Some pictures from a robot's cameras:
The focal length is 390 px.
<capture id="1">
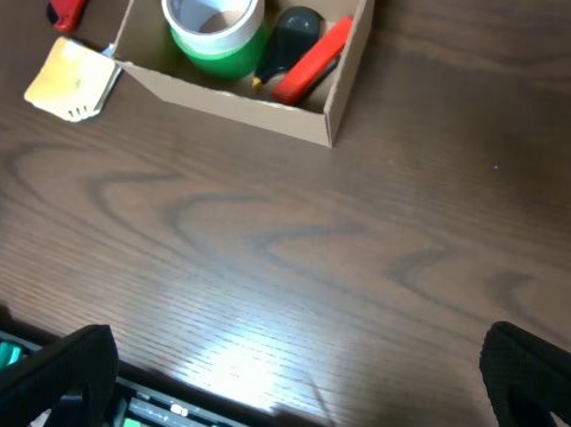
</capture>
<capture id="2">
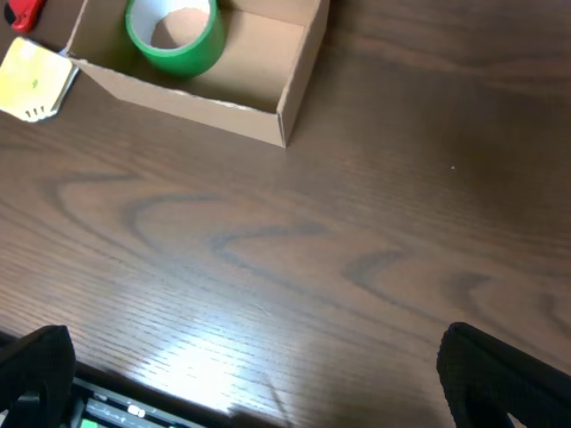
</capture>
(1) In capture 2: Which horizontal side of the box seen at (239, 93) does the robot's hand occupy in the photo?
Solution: Right.
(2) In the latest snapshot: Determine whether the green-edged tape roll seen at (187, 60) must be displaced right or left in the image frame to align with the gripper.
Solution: Right.
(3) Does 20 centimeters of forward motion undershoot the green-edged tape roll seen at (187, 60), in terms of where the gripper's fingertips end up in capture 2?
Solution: Yep.
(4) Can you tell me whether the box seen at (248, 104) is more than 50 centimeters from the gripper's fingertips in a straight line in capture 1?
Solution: Nope.
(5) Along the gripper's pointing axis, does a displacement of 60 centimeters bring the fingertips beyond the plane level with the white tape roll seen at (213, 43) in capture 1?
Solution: Yep.
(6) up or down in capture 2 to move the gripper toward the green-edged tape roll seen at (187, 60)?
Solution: Up.
